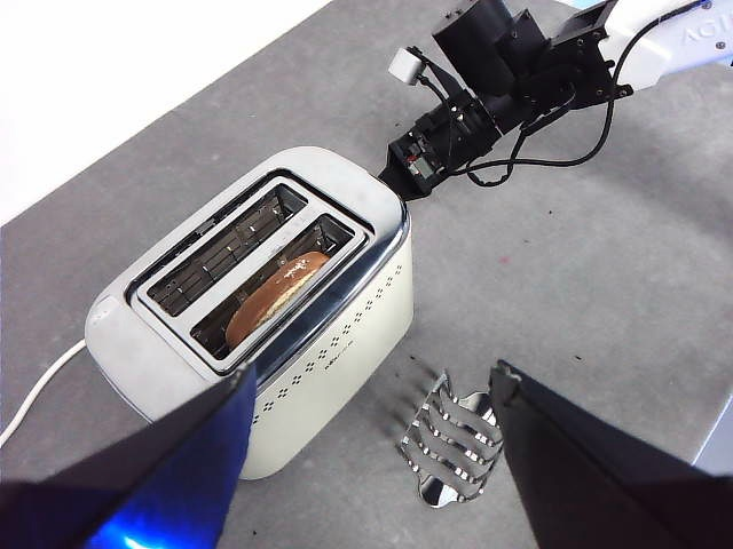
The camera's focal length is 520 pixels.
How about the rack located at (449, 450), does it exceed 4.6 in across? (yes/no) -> no
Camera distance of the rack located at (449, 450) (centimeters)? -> 48.6 cm
